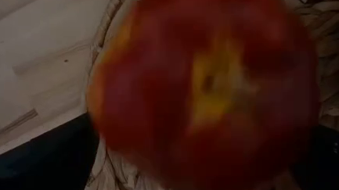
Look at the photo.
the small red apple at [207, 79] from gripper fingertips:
1.9in
